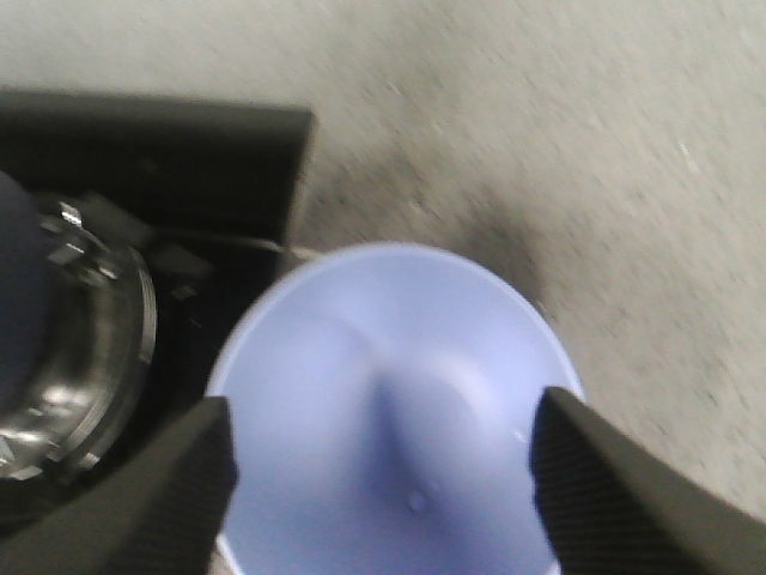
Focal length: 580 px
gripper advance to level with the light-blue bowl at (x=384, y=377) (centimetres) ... 15.1
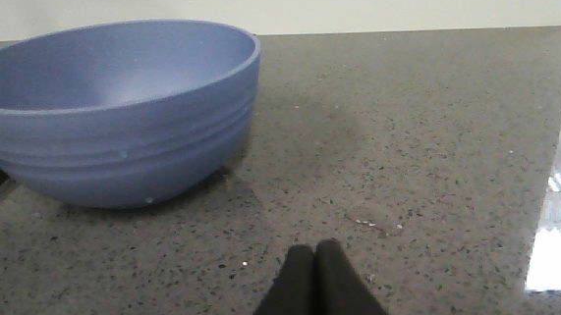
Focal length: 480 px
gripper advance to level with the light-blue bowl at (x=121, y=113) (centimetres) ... 8.6
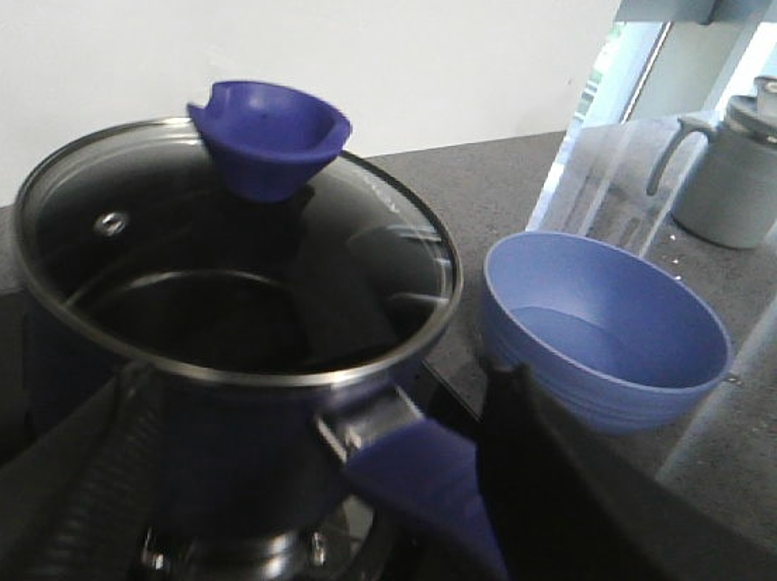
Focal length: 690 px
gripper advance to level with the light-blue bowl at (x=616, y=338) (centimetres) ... 31.8
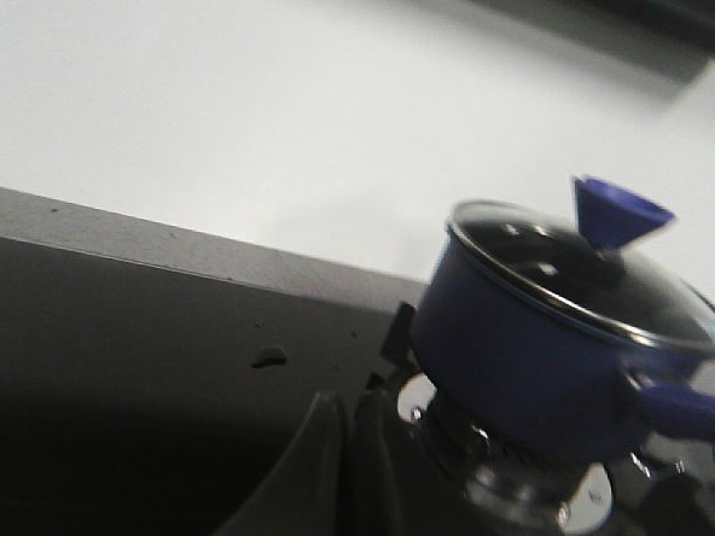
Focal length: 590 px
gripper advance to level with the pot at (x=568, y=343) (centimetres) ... 16.1
